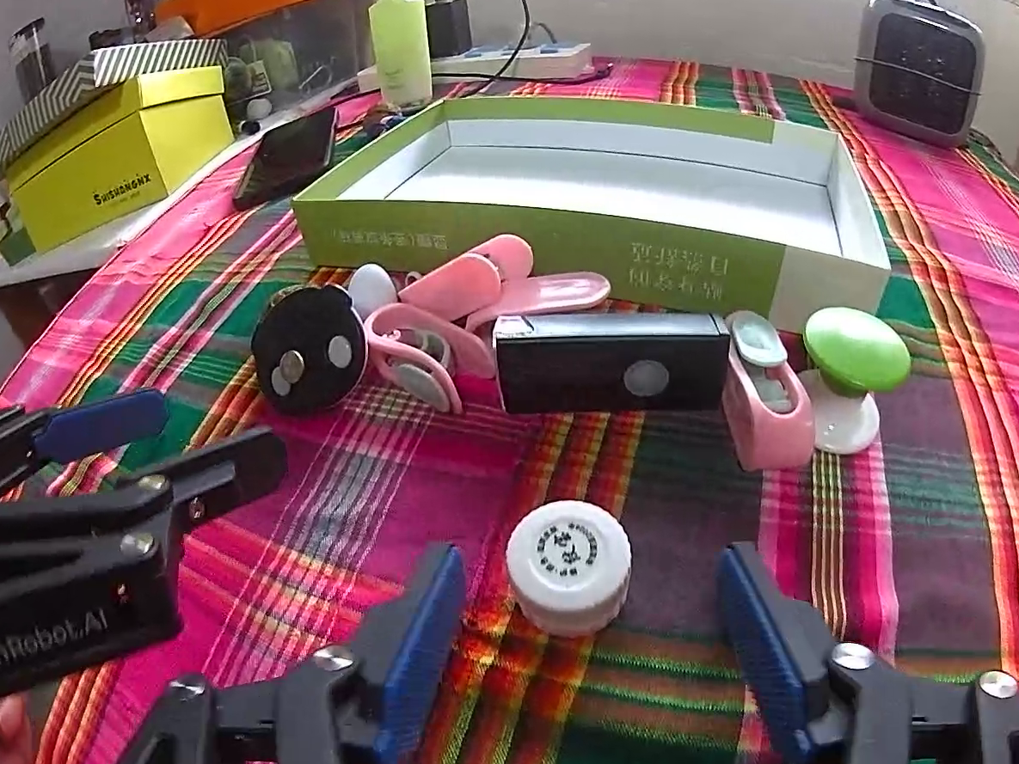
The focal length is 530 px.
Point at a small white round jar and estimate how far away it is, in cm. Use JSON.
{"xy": [567, 577], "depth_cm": 10.6}
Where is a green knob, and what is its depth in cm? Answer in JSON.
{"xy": [854, 351], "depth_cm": 13.2}
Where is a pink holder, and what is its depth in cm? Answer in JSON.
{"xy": [766, 403], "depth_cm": 13.5}
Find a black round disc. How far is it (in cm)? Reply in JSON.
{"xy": [305, 360], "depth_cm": 15.3}
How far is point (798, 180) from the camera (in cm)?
26.2
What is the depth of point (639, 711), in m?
0.10
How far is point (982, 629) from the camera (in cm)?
10.5
